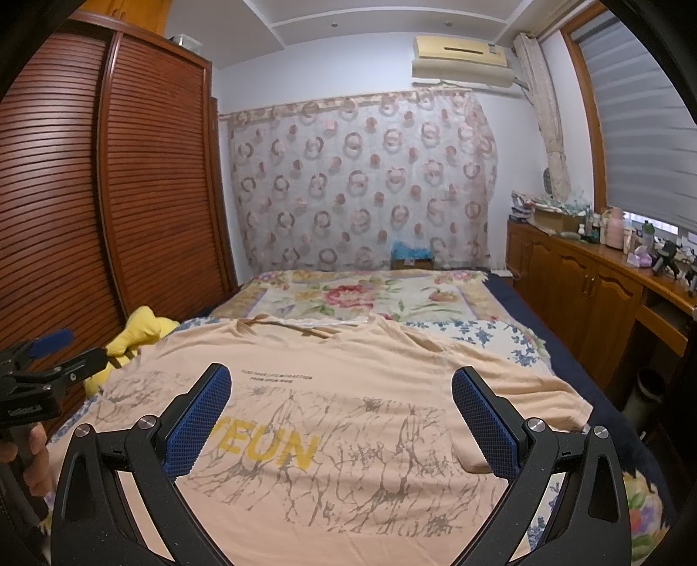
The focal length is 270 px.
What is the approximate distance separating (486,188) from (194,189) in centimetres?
205.8

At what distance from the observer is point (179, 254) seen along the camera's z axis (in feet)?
3.41

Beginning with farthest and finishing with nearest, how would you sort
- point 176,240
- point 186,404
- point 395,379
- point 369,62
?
point 369,62 → point 176,240 → point 395,379 → point 186,404

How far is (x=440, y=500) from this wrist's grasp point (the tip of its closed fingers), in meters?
0.16

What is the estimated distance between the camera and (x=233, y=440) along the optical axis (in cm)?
23.0

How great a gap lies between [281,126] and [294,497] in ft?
7.76

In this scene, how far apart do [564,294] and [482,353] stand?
139.6cm

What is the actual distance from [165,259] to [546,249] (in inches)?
83.57

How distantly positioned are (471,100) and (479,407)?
241.4 cm

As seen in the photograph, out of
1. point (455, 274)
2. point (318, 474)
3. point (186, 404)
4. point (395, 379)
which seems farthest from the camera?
point (455, 274)

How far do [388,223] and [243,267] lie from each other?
1.37 m

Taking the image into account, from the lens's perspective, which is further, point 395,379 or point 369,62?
point 369,62

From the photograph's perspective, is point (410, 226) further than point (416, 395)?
Yes

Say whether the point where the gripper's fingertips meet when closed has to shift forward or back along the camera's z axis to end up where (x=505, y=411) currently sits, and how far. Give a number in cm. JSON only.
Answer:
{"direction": "back", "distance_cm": 6.0}

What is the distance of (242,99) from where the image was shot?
6.128 feet

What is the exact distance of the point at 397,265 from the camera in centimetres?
200.1

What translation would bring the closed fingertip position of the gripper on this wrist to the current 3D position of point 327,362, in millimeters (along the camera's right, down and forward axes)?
(-19, 65, 233)

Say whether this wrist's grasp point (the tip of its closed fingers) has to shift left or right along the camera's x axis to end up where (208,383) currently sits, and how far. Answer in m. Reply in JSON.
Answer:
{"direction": "left", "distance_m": 0.051}

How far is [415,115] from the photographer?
174.9 cm

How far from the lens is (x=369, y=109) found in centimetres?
178.5

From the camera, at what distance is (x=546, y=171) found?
1618 millimetres

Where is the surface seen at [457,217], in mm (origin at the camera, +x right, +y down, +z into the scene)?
(938, -571, 1968)

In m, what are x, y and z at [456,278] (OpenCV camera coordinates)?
(0.634, -0.055, 1.384)

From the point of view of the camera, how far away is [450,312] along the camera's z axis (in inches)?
40.81

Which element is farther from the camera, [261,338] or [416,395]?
[261,338]

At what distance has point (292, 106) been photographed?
6.049 ft

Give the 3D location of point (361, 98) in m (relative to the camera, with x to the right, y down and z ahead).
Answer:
(0.168, -1.523, 1.758)
